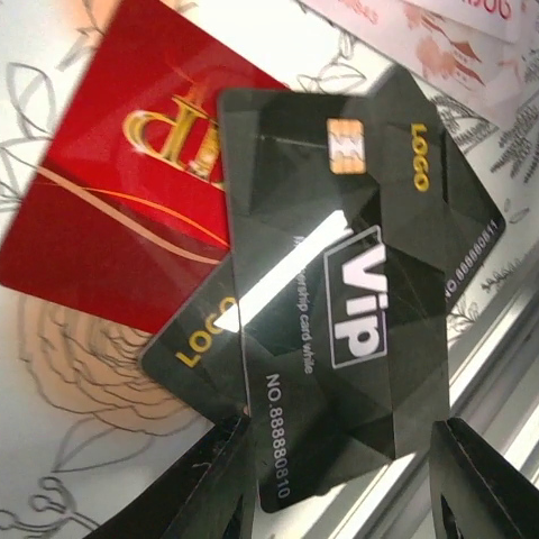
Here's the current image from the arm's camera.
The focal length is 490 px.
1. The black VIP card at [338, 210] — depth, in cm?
That's 10.4 cm.
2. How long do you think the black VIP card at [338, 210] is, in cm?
Around 8.5 cm, longest side.
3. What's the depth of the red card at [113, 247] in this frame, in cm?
Its depth is about 8.3 cm.
